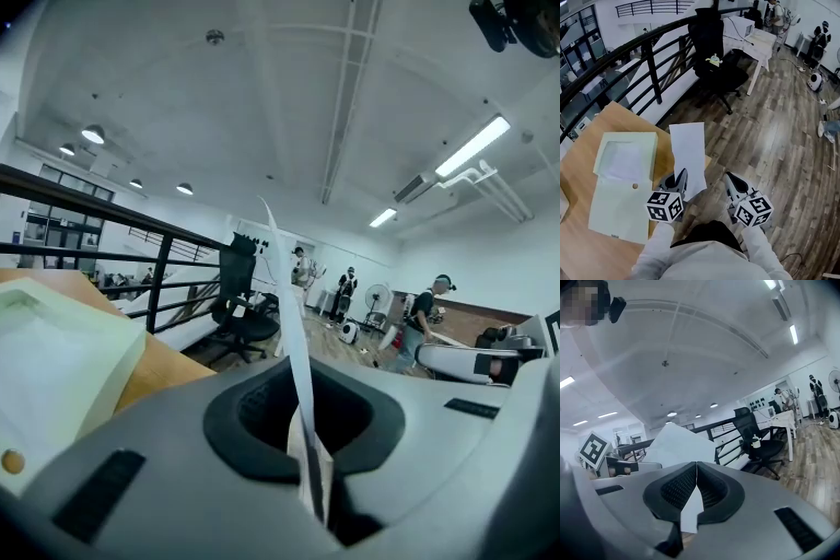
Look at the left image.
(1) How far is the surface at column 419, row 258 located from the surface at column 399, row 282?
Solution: approximately 0.95 m
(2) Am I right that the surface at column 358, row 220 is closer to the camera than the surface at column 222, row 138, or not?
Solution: no
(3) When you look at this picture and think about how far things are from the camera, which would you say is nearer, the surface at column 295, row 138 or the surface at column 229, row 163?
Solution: the surface at column 295, row 138
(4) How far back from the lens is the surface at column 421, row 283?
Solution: approximately 3.42 m
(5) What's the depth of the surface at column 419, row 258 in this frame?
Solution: approximately 3.74 m
